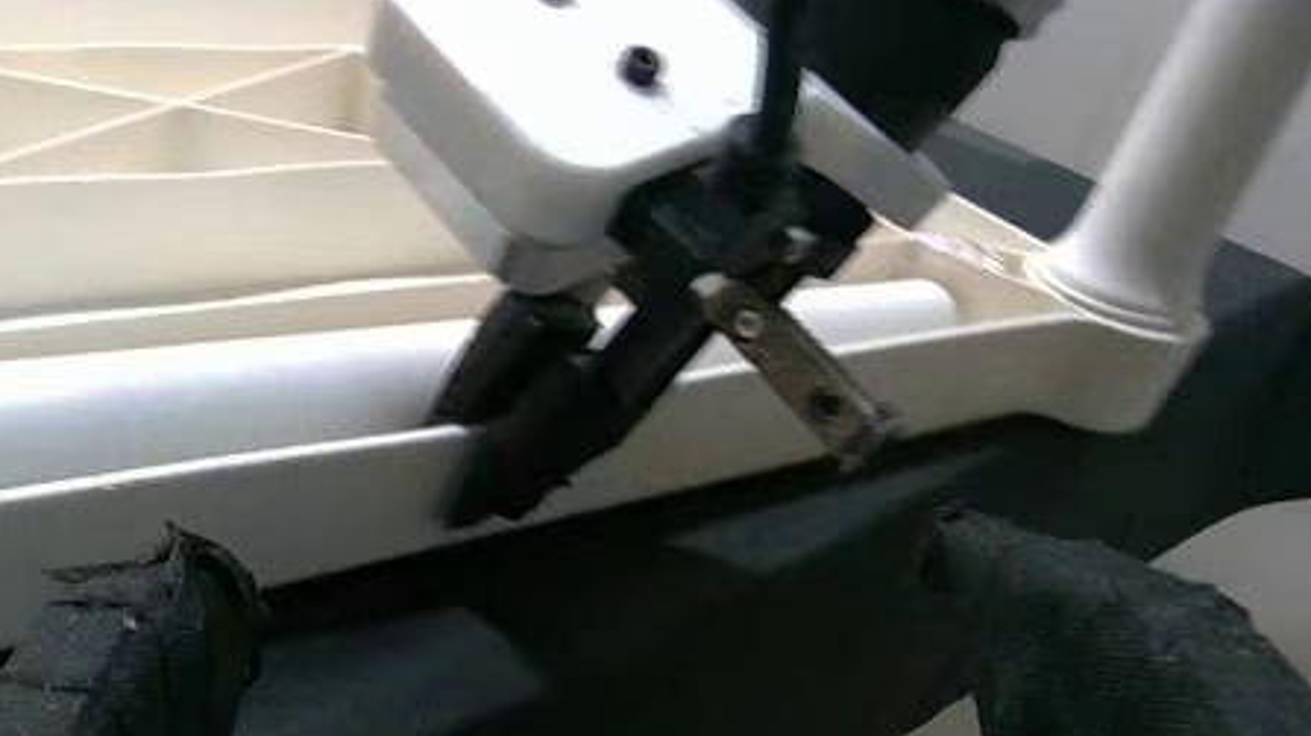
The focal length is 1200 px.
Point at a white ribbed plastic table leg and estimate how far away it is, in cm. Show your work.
Position in the image: (1133, 259)
Edges: (1142, 106), (1260, 164)
Apparent span = √((1260 - 1142)² + (164 - 106)²) = 131 px
Actual span ≈ 4.3 cm
Distance = focal length × actual span / apparent span = 1200 × 4.3 / 131 = 39.4 cm
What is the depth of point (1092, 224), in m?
0.389
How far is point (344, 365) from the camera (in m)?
0.246
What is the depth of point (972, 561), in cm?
10.1
